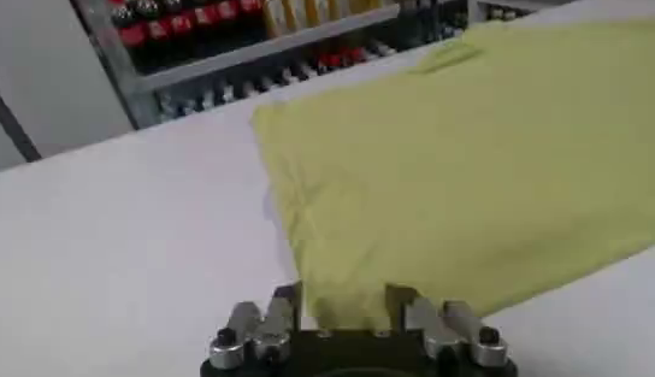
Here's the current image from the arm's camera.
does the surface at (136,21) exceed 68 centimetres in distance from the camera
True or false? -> true
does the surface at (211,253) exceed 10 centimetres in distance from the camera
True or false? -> true
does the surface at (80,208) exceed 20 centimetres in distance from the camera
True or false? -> true
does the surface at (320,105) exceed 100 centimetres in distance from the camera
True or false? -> false
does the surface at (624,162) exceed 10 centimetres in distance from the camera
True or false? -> true
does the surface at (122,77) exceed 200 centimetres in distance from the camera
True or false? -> false
